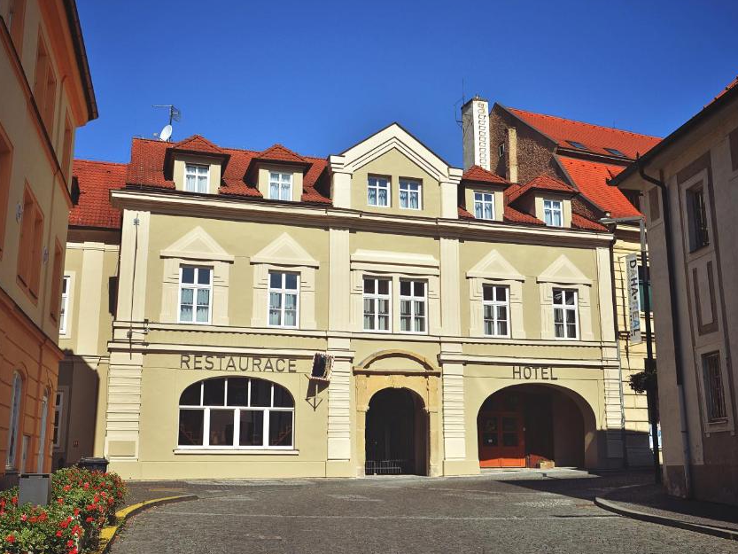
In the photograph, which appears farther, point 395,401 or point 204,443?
point 395,401

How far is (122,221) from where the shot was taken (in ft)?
92.6

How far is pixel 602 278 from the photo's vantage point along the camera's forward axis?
3293 centimetres

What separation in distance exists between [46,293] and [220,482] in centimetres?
901

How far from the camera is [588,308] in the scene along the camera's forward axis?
107 feet

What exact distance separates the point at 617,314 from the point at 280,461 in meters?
14.1

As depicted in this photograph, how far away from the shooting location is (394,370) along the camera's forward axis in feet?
97.5

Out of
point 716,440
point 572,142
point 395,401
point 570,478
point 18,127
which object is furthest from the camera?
point 572,142

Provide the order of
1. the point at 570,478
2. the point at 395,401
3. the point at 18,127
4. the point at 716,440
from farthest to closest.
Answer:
the point at 395,401
the point at 570,478
the point at 716,440
the point at 18,127

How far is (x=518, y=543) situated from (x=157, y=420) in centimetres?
1741

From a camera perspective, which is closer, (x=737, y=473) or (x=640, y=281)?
(x=737, y=473)

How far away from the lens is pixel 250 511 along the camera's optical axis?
16.3 m

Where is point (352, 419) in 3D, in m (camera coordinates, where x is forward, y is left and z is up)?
(28.93, 0.56, -4.79)

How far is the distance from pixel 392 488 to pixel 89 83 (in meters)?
13.1

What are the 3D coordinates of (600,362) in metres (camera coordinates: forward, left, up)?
(32.02, -8.66, -3.19)

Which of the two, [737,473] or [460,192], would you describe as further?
[460,192]

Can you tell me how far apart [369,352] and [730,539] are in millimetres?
17729

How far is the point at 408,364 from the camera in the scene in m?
29.9

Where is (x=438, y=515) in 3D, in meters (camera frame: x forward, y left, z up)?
(15.79, -1.27, -4.39)

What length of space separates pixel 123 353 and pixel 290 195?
7806 millimetres

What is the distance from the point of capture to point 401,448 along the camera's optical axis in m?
32.1

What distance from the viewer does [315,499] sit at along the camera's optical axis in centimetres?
1907

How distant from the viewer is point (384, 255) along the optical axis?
1204 inches
